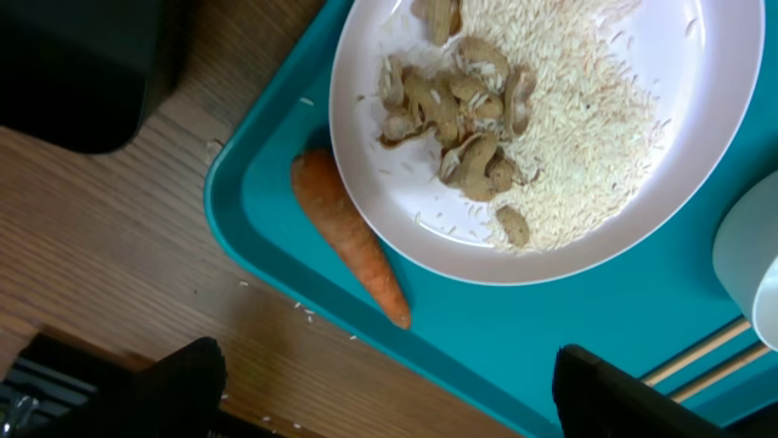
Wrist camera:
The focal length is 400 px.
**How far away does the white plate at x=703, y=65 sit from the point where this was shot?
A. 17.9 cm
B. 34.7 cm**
A.

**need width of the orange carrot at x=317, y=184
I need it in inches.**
0.8 in

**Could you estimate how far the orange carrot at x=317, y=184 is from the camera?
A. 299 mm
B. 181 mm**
B.

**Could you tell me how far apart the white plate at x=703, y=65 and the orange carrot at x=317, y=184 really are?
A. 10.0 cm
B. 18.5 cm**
B.

